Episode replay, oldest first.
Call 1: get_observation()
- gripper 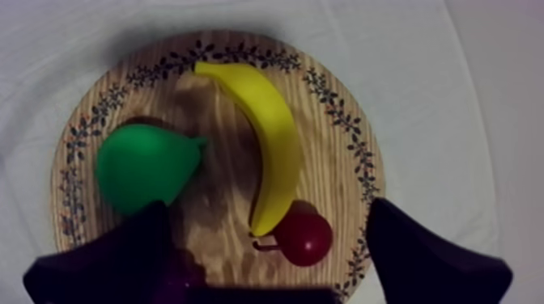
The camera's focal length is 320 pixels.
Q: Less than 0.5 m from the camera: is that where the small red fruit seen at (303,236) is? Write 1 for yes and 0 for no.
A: 1
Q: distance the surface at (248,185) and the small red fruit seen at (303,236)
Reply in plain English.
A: The distance is about 0.065 m.
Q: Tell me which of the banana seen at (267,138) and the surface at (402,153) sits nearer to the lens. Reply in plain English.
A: The banana seen at (267,138).
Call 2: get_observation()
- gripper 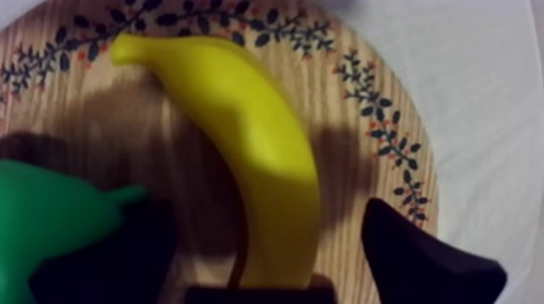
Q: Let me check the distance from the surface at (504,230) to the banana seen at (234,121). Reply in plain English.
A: Close to 0.292 m.
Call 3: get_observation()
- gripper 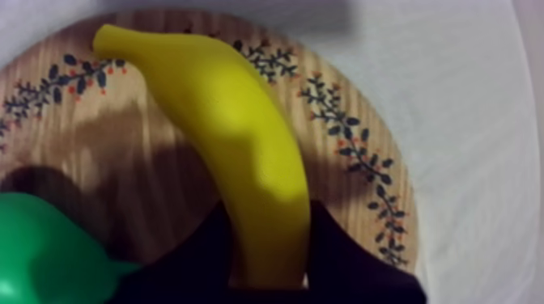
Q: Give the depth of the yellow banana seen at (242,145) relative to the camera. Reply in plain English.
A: Estimated at 0.102 m.
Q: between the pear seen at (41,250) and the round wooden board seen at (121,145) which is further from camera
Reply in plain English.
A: It's the round wooden board.
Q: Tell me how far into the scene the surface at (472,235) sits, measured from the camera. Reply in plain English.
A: 0.228 m.
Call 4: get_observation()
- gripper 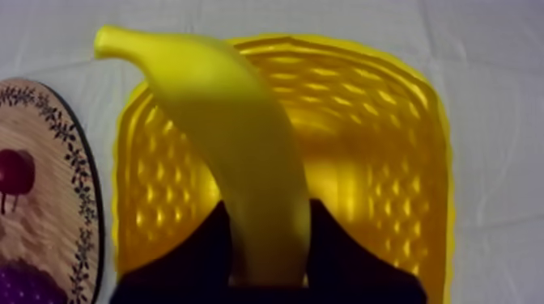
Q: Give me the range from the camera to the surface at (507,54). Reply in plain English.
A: About 0.291 m from the camera.
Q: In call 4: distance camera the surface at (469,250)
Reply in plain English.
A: Maybe 0.255 m.
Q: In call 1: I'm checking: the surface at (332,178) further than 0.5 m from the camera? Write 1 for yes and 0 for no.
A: 0
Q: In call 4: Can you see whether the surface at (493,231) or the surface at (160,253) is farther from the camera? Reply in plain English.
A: That's the surface at (493,231).
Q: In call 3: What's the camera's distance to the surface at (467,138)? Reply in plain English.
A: It's about 0.207 m away.
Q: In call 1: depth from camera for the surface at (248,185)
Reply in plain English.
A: It's about 0.267 m away.
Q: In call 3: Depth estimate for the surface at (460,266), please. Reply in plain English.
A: Around 0.230 m.
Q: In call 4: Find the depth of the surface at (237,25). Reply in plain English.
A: It's 0.278 m away.
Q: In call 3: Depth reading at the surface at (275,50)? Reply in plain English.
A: 0.145 m or so.
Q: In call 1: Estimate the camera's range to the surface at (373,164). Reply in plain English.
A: The surface at (373,164) sits about 0.297 m away.
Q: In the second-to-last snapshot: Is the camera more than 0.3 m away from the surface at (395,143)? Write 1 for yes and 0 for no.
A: 0
